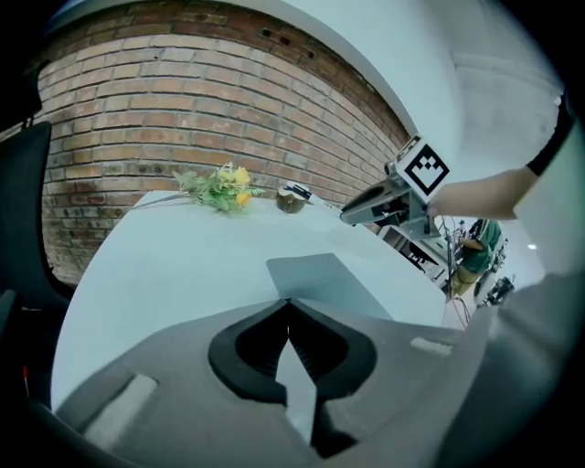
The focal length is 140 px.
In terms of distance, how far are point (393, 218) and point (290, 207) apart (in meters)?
0.28

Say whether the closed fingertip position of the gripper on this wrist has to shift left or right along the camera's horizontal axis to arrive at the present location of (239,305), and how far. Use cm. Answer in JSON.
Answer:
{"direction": "left", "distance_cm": 6.6}

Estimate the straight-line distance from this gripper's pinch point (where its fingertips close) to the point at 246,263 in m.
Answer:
0.12

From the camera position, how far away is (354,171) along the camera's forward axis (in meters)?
0.74

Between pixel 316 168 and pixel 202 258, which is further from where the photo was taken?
pixel 316 168

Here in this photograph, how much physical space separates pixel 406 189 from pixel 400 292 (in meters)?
0.24

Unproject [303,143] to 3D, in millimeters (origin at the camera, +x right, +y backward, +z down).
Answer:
(61, -537, -379)

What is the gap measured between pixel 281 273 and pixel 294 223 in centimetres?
20.9

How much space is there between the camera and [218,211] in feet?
1.03

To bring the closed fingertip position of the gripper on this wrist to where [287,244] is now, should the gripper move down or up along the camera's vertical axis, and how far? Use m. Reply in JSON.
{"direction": "up", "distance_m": 0.026}

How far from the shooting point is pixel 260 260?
22.2 centimetres

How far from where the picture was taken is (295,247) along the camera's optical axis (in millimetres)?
289

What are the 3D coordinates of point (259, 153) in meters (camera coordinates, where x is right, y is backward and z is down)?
(-0.116, -0.492, -0.307)

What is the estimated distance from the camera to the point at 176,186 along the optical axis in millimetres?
420

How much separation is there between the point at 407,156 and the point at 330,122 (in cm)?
56.6

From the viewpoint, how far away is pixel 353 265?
295 millimetres

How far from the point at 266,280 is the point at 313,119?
64.2 centimetres

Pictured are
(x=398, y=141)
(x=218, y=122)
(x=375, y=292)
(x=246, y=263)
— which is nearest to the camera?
(x=246, y=263)

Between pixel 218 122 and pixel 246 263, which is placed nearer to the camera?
pixel 246 263

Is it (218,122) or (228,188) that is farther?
(218,122)

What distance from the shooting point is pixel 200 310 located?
12.5cm

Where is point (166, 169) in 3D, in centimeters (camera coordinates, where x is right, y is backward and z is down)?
(-43.5, -37.3, -22.2)

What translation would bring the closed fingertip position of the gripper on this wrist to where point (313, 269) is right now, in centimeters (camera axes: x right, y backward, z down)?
(3.4, -12.1, 1.1)

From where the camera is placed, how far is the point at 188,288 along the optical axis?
0.14 metres

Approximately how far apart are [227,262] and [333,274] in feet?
0.58

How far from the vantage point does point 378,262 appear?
341mm

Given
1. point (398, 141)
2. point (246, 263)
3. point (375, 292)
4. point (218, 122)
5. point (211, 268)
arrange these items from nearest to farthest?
1. point (211, 268)
2. point (246, 263)
3. point (375, 292)
4. point (218, 122)
5. point (398, 141)
